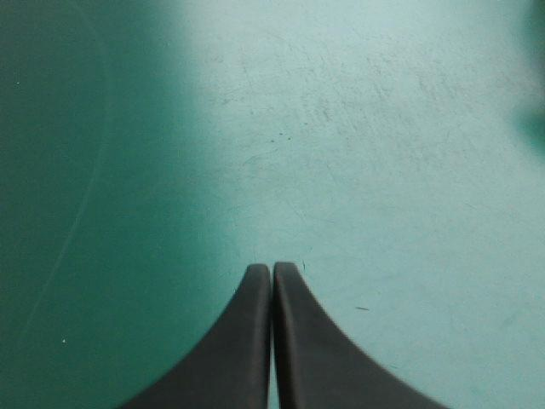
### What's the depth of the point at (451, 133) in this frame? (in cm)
39.5 cm

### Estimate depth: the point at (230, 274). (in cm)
30.2 cm

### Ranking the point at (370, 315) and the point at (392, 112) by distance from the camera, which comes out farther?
the point at (392, 112)

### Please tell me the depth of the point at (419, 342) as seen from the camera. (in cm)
27.2 cm

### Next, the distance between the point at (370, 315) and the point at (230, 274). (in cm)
10.0 cm

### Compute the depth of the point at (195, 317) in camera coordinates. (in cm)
28.2 cm

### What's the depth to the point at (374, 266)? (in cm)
30.6 cm

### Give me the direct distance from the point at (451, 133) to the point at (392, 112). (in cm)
5.7 cm

